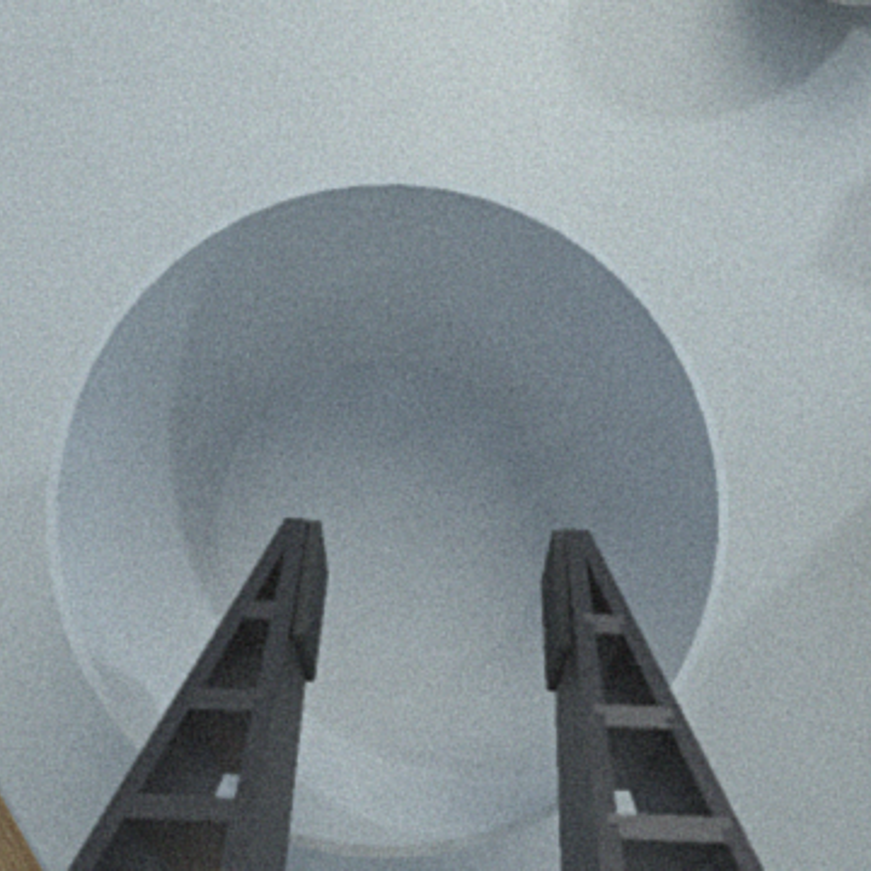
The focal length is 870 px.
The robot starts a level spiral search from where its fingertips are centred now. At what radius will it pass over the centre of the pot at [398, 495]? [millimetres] 11 mm
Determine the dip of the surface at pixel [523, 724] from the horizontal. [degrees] 78 deg
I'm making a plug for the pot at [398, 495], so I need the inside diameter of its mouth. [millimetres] 110 mm
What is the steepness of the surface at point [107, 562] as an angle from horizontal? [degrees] 81 deg
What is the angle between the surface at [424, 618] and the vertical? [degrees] 90 deg
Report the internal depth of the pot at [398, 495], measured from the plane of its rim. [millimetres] 69 mm
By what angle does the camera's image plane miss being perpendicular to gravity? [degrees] 11 deg
